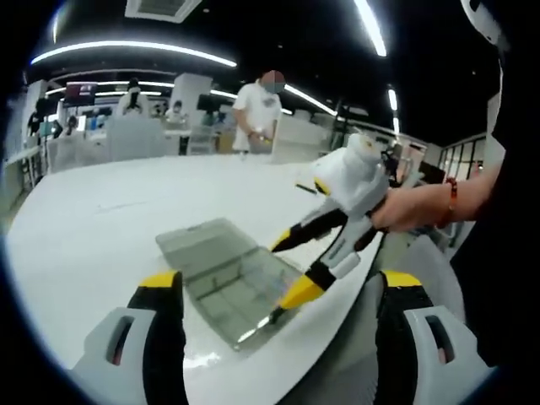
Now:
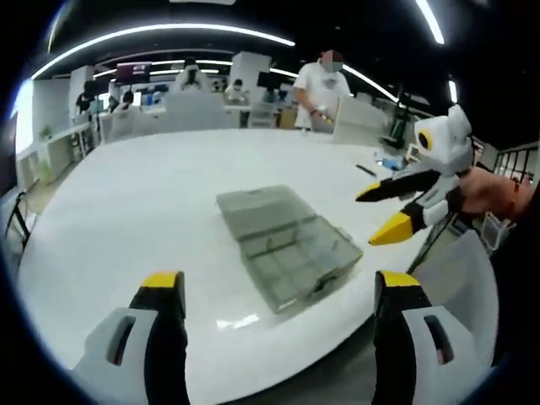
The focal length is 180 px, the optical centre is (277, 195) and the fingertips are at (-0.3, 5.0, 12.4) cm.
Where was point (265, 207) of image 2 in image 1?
[206, 244]
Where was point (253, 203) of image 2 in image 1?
[194, 241]
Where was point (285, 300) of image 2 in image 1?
[240, 338]
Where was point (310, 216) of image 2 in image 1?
[252, 248]
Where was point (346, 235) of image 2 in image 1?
[291, 263]
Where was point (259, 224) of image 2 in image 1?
[202, 263]
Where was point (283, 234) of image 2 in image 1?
[228, 270]
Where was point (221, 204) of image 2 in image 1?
[162, 245]
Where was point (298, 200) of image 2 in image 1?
[238, 233]
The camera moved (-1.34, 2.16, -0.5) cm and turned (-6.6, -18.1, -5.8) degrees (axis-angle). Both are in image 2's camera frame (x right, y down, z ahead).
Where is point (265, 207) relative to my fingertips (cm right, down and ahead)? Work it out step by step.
Same point in image 1: (206, 244)
Lens distortion: small
With the camera's turn undone = (206, 244) rotated by (6.6, 18.1, 5.8) degrees = (264, 216)
Parallax in y = 216 - 207 = 9 px, too small to triangulate
Estimated depth ≈ 37.7 cm
Right of the camera = (x - centre x) × depth / focal length = (265 - 277) × 37.7 / 180 = -2.5 cm
Down from the camera = (y - centre y) × depth / focal length = (207 - 195) × 37.7 / 180 = 2.5 cm
From the fingertips = (right, down, depth) - fingertips = (-2.5, 2.5, 37.7) - (-0.3, 5.0, 12.4) = (-2.2, -2.5, 25.3) cm
Is that point where the fingertips would close? no
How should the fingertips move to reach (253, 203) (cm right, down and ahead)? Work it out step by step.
Same point in image 1: (194, 241)
Lens distortion: small
With the camera's turn undone = (194, 241) rotated by (6.6, 18.1, 5.8) degrees = (254, 211)
Parallax in y = 211 - 203 = 8 px, too small to triangulate
Estimated depth ≈ 37.4 cm
Right of the camera = (x - centre x) × depth / focal length = (253 - 277) × 37.4 / 180 = -5.0 cm
Down from the camera = (y - centre y) × depth / focal length = (203 - 195) × 37.4 / 180 = 1.7 cm
From the fingertips = (right, down, depth) - fingertips = (-5.0, 1.7, 37.4) - (-0.3, 5.0, 12.4) = (-4.7, -3.3, 25.0) cm
Is that point where the fingertips would close? no
